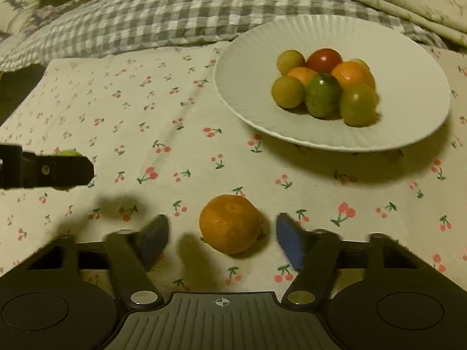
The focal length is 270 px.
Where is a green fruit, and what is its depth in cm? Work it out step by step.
Position in the image: (287, 90)
Edges: (271, 92), (304, 92)
Size in pixels = 304 − 271 = 33 px
Physical size ≈ 2.6 cm
Distance = focal length × physical size ÷ size in pixels = 270 × 2.6 ÷ 33 = 21.3 cm
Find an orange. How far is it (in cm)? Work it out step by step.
Position in the image: (229, 223)
Edges: (208, 202), (251, 245)
Size in pixels = √((251 − 208)² + (245 − 202)²) = 61 px
Physical size ≈ 3.6 cm
Distance = focal length × physical size ÷ size in pixels = 270 × 3.6 ÷ 61 = 15.9 cm
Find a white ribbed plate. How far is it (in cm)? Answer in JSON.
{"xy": [413, 88], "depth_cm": 19.0}
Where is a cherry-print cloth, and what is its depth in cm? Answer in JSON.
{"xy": [152, 122], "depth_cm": 26.0}
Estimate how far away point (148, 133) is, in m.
0.250
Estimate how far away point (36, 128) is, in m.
0.323
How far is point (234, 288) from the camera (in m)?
0.144
